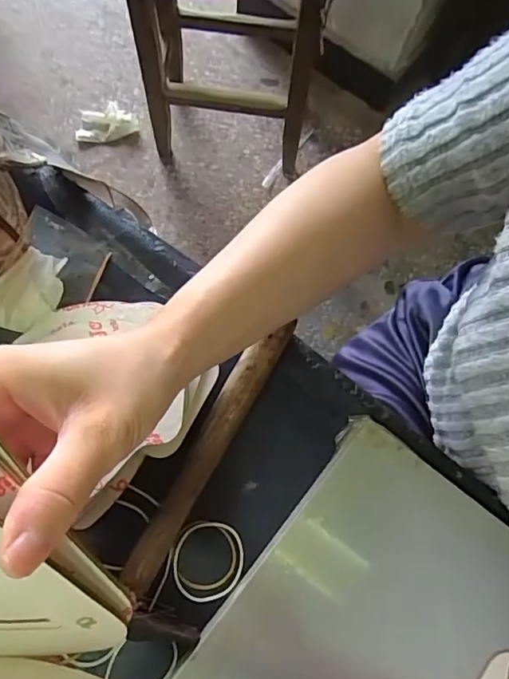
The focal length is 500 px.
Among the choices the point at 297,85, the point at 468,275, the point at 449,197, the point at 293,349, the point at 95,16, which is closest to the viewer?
the point at 449,197

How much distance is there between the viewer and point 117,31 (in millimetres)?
1346

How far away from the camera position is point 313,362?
0.369 metres

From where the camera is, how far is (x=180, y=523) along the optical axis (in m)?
0.317

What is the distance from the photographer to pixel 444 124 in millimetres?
271

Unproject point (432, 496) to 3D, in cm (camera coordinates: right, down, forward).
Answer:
(11.7, 10.7, 33.4)

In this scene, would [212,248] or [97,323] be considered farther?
[212,248]

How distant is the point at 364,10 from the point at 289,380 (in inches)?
44.70

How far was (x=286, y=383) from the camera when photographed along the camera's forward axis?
36.2cm

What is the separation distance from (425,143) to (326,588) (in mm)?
276

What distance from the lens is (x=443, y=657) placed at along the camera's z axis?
1.016ft

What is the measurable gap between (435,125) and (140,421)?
22.0cm

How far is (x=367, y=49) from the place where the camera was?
1243 mm

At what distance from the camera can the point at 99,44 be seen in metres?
1.318

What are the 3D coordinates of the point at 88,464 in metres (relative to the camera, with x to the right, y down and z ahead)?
(-0.061, 0.046, 0.173)

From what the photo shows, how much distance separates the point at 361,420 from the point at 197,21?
1.082 metres

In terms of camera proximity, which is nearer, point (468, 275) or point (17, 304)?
point (17, 304)

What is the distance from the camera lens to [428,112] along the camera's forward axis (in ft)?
0.943

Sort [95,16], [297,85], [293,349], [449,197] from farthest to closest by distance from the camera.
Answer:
1. [95,16]
2. [297,85]
3. [293,349]
4. [449,197]

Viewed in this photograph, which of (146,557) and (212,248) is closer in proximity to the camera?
(146,557)

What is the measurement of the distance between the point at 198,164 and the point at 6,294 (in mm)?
982

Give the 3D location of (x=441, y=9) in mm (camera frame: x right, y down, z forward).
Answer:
(380, -674, 1095)

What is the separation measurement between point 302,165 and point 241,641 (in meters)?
1.133
